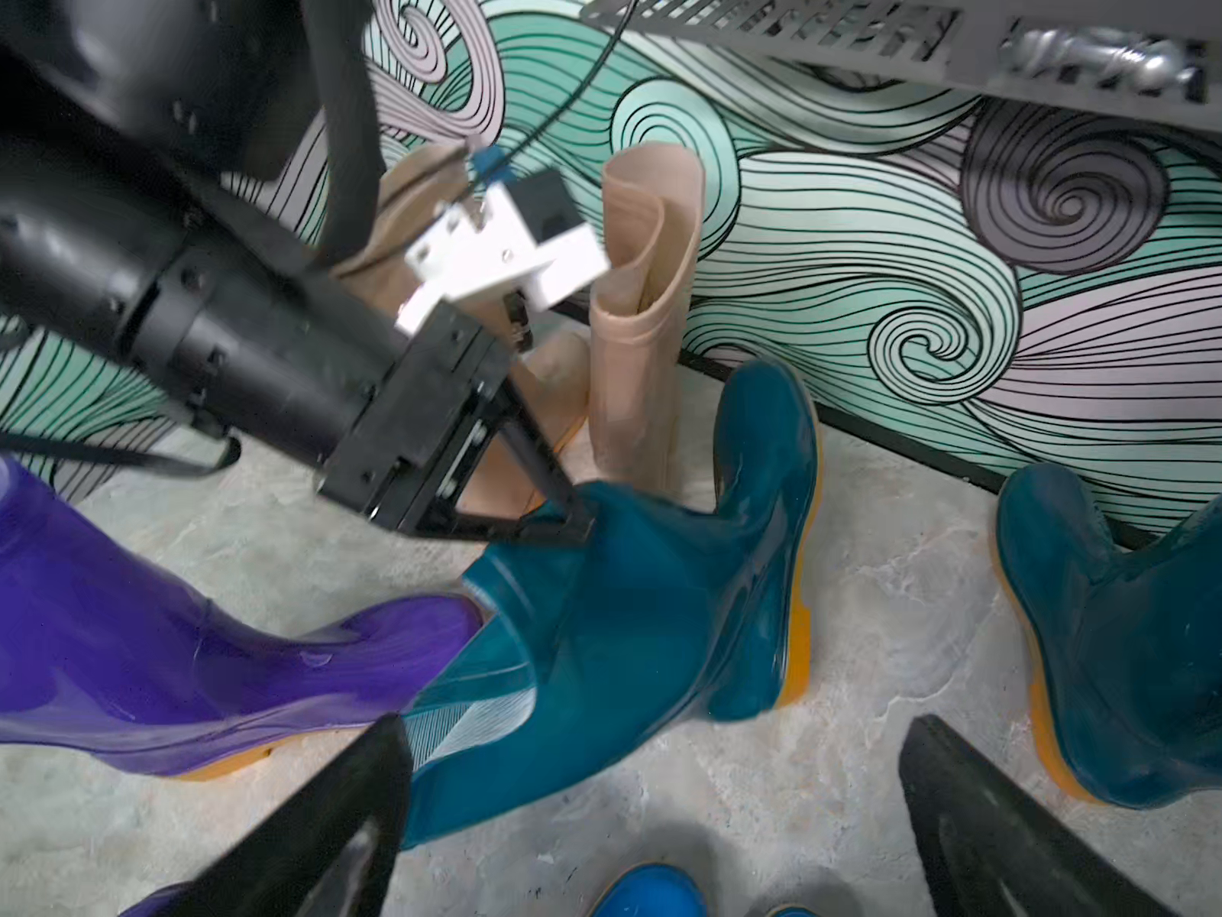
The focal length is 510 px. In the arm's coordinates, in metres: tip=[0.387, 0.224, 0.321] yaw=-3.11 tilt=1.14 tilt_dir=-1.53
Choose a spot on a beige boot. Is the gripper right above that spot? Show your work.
Beige boot: at (641, 329)
Spot straight below the gripper: (658, 853)
Error right in the picture ≈ -0.006 m
Error up in the picture ≈ 0.219 m
Picture right, in the arm's axes = (cos(yaw), sin(yaw)) = (cos(-3.11), sin(-3.11)) = (-1.000, -0.032)
Picture up, in the arm's axes = (-sin(yaw), cos(yaw)) = (0.032, -1.000)
Move = error right · picture right + error up · picture up = -0.006 · (-1.000, -0.032) + 0.219 · (0.032, -1.000) = (0.013, -0.219) m
Goal = tip + move = (0.387, 0.224) + (0.013, -0.219) = (0.400, 0.005) m
Distance to move = √(0.013² + (-0.219)²) = 0.219 m
Lined up (within 0.02 m)? 0.219 ≥ 0.02, so no
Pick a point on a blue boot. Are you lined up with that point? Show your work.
Blue boot: at (1200, 638)
Spot straight below the gripper: (658, 853)
Error right in the picture ≈ 0.270 m
Error up in the picture ≈ 0.073 m
Picture right, in the arm's axes = (cos(yaw), sin(yaw)) = (cos(-3.11), sin(-3.11)) = (-1.000, -0.032)
Picture up, in the arm's axes = (-sin(yaw), cos(yaw)) = (0.032, -1.000)
Move = error right · picture right + error up · picture up = 0.270 · (-1.000, -0.032) + 0.073 · (0.032, -1.000) = (-0.268, -0.082) m
Goal = tip + move = (0.387, 0.224) + (-0.268, -0.082) = (0.119, 0.142) m
Distance to move = √((-0.268)² + (-0.082)²) = 0.280 m
Lined up (within 0.02 m)? 0.280 ≥ 0.02, so no
